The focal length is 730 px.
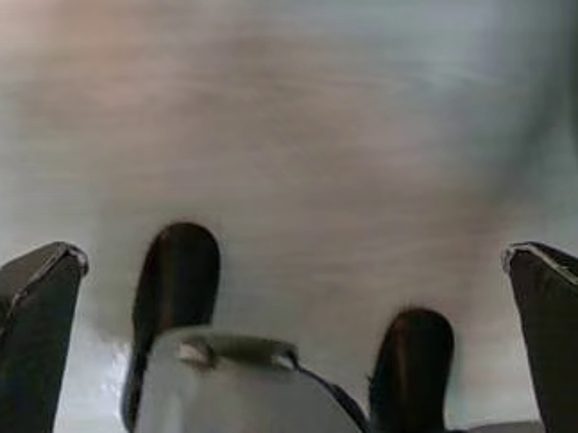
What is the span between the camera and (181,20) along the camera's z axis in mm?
619

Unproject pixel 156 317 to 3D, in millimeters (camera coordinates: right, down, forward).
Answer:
(-112, 84, 617)

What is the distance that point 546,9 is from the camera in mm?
791

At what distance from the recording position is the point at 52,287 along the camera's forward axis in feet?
0.323

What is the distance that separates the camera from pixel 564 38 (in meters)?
0.792

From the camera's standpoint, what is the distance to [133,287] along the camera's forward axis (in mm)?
640

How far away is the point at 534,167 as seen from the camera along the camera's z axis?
2.514 ft

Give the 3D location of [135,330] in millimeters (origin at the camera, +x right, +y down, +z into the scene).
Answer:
(-134, 98, 636)

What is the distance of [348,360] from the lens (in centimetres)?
68.9

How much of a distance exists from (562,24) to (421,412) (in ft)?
1.445

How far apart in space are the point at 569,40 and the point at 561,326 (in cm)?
77.2

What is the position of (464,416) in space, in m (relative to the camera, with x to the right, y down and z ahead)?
(0.165, 0.187, 0.717)

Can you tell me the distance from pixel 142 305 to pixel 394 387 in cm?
24.3

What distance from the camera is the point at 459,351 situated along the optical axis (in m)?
0.719

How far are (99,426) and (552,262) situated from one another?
1.968 feet

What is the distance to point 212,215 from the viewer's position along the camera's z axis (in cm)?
64.9
